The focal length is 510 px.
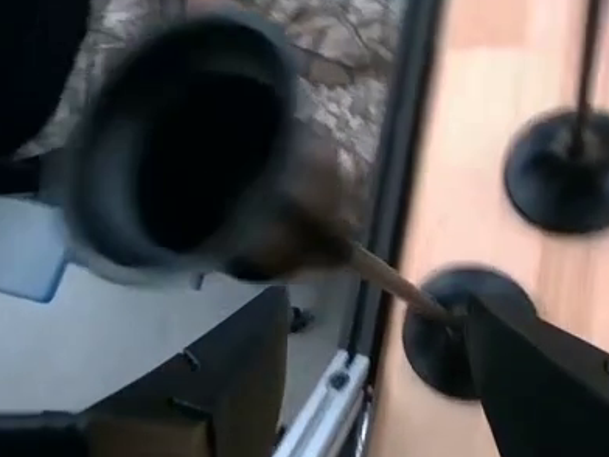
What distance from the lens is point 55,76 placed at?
532mm

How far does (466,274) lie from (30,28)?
0.474m

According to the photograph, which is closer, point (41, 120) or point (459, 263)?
point (459, 263)

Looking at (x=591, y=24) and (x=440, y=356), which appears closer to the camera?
(x=591, y=24)

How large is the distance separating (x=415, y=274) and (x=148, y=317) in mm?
1176

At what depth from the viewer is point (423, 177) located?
0.290 meters

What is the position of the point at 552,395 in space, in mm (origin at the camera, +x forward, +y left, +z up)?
(71, -36, -24)

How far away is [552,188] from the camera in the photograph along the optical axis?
243 mm

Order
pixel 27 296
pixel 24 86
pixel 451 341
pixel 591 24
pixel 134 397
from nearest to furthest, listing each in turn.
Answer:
pixel 134 397 → pixel 591 24 → pixel 451 341 → pixel 27 296 → pixel 24 86

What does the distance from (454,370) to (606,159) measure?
0.128 meters

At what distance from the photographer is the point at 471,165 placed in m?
0.279

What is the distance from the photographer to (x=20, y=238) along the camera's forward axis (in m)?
0.473

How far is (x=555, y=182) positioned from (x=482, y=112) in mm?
64

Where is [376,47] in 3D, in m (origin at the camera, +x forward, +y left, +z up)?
(0.549, -0.080, 0.199)

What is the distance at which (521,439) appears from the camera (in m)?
0.080

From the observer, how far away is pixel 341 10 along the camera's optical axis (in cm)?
54.4

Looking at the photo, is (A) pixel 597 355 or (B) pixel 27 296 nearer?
(A) pixel 597 355

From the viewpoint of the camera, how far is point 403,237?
0.286 metres

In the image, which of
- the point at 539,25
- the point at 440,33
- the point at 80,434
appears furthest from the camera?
the point at 440,33

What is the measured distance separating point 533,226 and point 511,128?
0.191 ft

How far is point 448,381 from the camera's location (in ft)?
0.803

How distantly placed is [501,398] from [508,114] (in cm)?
22.7

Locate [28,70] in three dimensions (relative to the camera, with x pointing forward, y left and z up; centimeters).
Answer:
(50.9, 27.0, 15.5)
